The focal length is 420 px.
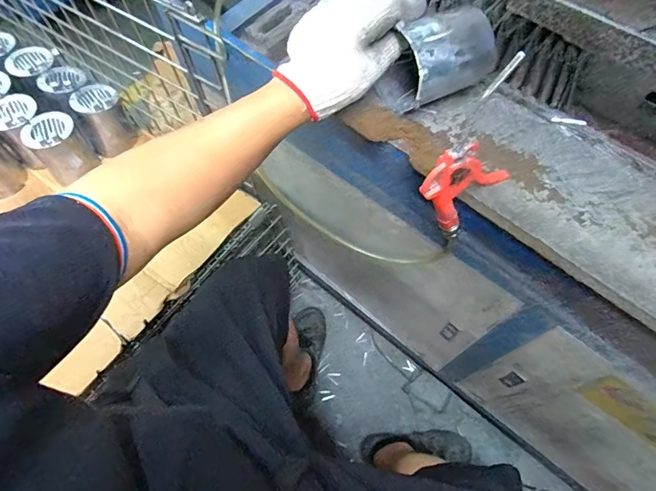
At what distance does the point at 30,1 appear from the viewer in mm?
763

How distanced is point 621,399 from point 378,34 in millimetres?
569

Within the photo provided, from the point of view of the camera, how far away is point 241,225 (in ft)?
2.709

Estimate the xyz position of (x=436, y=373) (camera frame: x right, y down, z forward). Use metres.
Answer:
(0.270, 0.320, 1.051)

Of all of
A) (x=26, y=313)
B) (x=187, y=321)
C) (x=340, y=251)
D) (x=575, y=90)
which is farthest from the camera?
(x=340, y=251)

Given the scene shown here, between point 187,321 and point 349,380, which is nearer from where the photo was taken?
point 187,321

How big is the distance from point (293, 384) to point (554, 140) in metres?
0.769

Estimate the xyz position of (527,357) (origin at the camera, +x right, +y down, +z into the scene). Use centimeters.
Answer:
(31.9, 18.0, 67.6)

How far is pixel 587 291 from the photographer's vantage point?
0.442m

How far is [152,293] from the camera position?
73.9 centimetres

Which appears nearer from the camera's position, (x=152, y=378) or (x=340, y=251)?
(x=152, y=378)

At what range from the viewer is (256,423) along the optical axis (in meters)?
0.506

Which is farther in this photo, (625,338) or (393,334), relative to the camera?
(393,334)

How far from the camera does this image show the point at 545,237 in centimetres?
42.2

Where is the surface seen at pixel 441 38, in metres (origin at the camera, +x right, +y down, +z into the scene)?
(0.119, -0.217, 0.442)

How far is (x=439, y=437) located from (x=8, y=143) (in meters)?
1.146

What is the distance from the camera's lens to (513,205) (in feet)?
1.436

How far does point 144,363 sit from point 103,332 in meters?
0.187

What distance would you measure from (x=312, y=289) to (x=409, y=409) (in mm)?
435

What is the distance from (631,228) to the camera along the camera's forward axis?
17.19 inches

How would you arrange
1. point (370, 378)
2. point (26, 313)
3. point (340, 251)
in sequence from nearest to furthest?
point (26, 313) < point (340, 251) < point (370, 378)

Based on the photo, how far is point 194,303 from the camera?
27.20 inches

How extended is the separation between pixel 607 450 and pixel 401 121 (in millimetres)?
692
